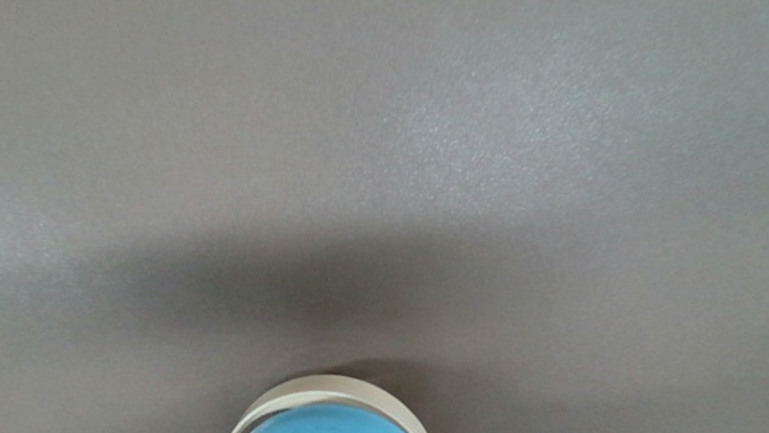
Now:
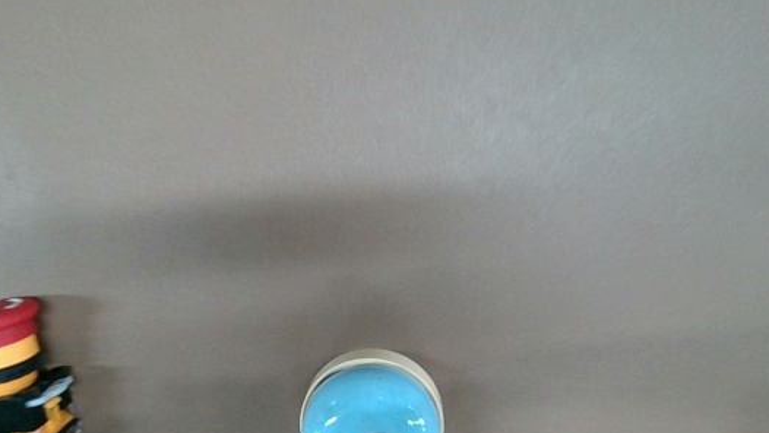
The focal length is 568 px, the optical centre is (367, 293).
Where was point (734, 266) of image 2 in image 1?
out of view
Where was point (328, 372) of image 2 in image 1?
[260, 415]
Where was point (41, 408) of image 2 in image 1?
out of view
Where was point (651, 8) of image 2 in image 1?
out of view
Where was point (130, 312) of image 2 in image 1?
out of view
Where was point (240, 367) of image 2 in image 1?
[141, 419]
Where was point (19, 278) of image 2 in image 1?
out of view
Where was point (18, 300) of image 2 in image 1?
out of view
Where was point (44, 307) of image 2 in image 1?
out of view
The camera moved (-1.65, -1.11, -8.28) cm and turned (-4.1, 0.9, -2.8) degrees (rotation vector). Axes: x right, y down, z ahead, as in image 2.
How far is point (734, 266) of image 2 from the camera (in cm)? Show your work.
In image 1: out of view, so can't triangulate
Depth by eye ≈ 23.3 cm
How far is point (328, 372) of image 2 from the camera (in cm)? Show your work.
In image 1: (260, 415)
Lens distortion: small
With the camera's turn undone = (260, 415) rotated by (4.1, -0.9, 2.8) degrees = (247, 368)
Parallax in x = 247 - 328 = -81 px
Pixels from centre = 247 - 367 = -120 px
Depth = (focal length · move right - pixels from centre · move ahead) / parallax = (568 · (-1.65) - (-120) · (-8.28)) / (-81) = (-937.2 - 993.6) / (-81) = -1930.8 / (-81) = 23.8 cm
